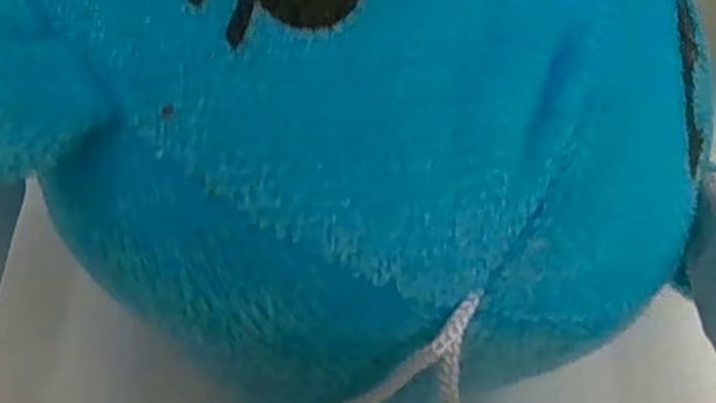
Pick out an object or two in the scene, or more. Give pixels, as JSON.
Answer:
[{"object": "blue toy", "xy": [341, 52]}]

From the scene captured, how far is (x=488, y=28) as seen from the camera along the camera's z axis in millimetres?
103

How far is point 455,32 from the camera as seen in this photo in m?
0.101

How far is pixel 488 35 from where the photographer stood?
0.102 meters

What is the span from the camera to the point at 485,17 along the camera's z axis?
103mm
